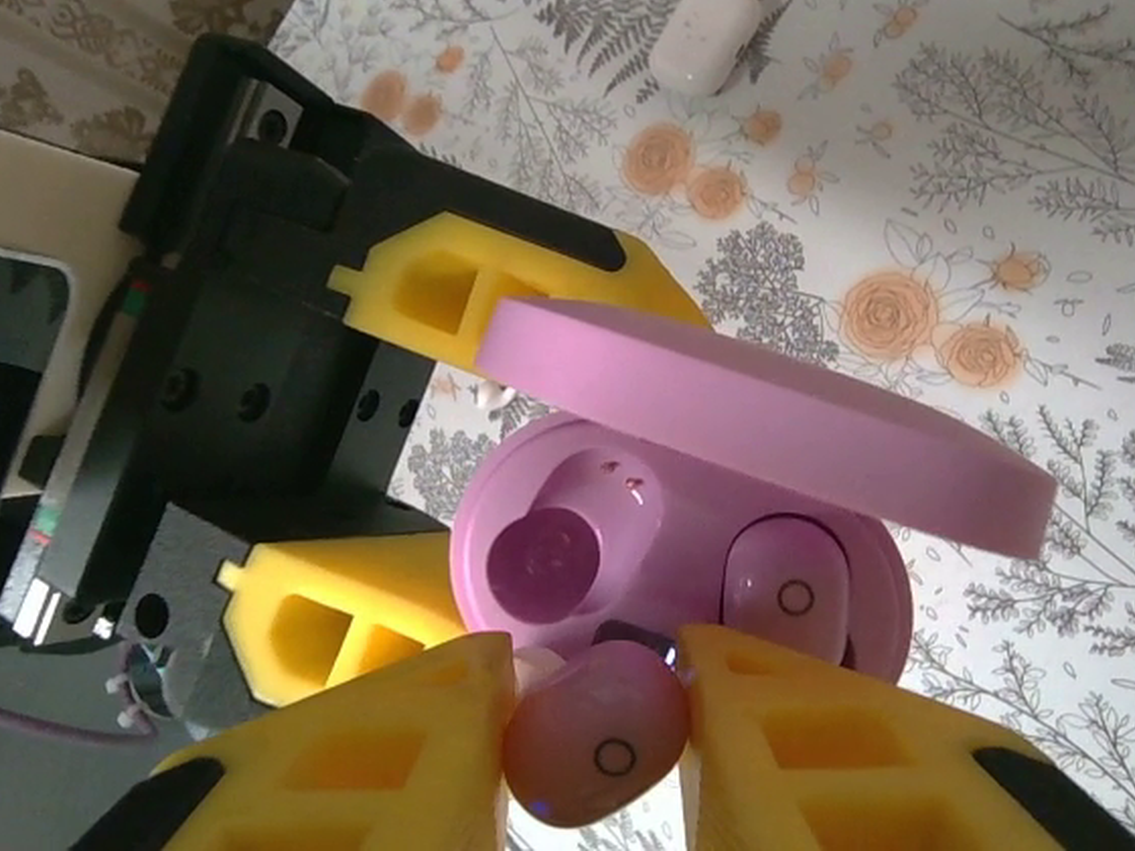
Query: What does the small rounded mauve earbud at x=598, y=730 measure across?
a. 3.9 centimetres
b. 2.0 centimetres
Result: b
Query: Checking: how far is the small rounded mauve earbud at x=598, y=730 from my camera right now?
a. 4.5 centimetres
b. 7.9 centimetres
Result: b
